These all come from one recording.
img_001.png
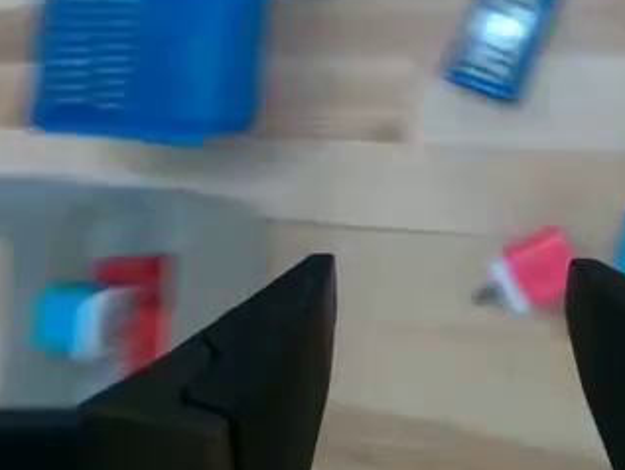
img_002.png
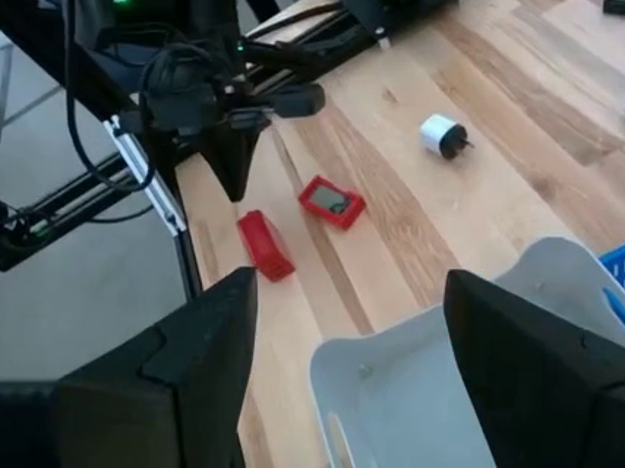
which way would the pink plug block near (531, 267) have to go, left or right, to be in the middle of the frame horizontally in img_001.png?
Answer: Left
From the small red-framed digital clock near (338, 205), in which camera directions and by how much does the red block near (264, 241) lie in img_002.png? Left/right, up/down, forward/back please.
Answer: 7.2 centimeters to the left, 3.5 centimeters down, 1.3 centimeters back
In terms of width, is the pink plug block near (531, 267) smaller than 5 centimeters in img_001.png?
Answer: Yes
